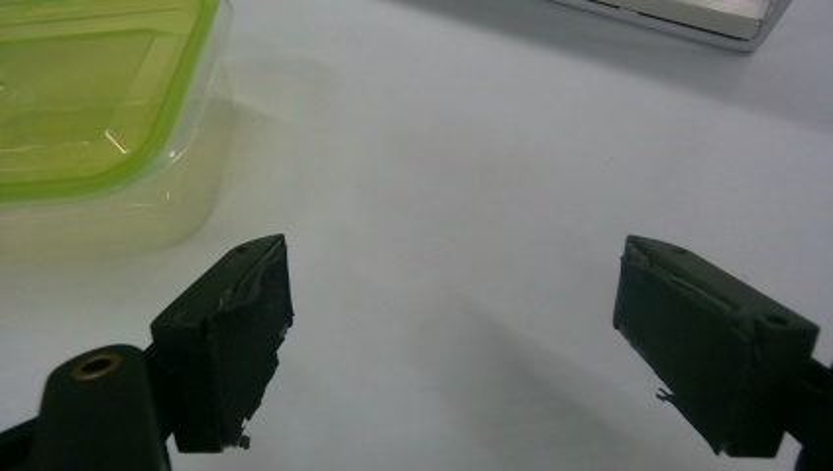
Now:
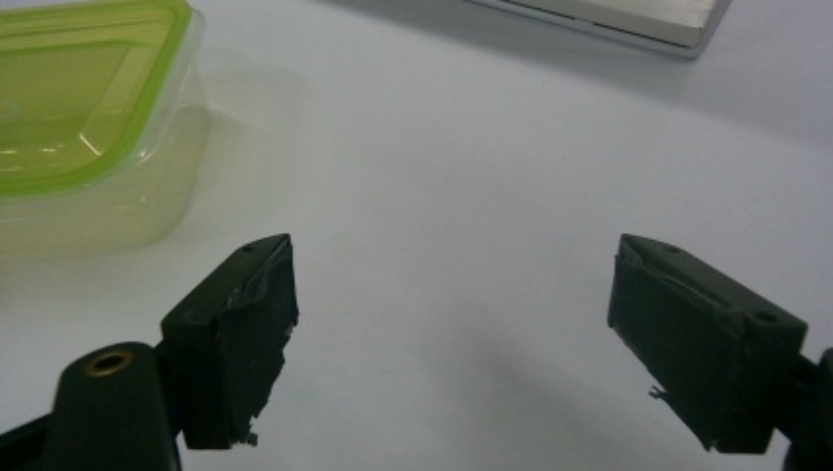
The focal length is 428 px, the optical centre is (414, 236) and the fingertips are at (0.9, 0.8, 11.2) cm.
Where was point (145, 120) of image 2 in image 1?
[173, 117]
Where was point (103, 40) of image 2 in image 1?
[126, 29]
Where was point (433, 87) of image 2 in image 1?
[466, 81]
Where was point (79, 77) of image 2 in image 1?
[102, 69]
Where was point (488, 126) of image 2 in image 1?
[525, 124]
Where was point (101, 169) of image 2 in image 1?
[129, 171]
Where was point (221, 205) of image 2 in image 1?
[247, 204]
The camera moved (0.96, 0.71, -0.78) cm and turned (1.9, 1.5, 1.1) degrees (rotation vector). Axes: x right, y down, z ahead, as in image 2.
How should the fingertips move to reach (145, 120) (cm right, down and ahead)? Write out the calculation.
Same point in image 1: (173, 117)
Lens distortion: small
With the camera's turn undone = (173, 117) rotated by (-1.9, -1.5, -1.1) degrees = (158, 135)
Shift in y = 135 − 120 = 15 px
Pixels from centre = 135 − 236 = -101 px
Depth = (focal length × move down − pixels from centre × move ahead) / shift = (428 × 0.71 − (-101) × (-0.78)) / 15 = (303.88 − 78.78) / 15 = 225.1 / 15 = 15.0 cm
Right of the camera ≈ -9.6 cm
Down from the camera ≈ -4.1 cm
From the fingertips = (right, down, depth) − fingertips = (-9.6, -4.1, 15.0) − (0.9, 0.8, 11.2) = (-10.5, -4.9, 3.8) cm
Between the fingers? no
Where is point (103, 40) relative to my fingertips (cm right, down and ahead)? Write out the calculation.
Same point in image 1: (126, 29)
Lens distortion: small
With the camera's turn undone = (126, 29) rotated by (-1.9, -1.5, -1.1) degrees = (110, 48)
Shift in y = 48 − 40 = 8 px, too small to triangulate
Depth ≈ 20.3 cm
Right of the camera ≈ -15.0 cm
Down from the camera ≈ -9.4 cm
From the fingertips = (right, down, depth) − fingertips = (-15.0, -9.4, 20.3) − (0.9, 0.8, 11.2) = (-15.9, -10.2, 9.1) cm
Between the fingers? no
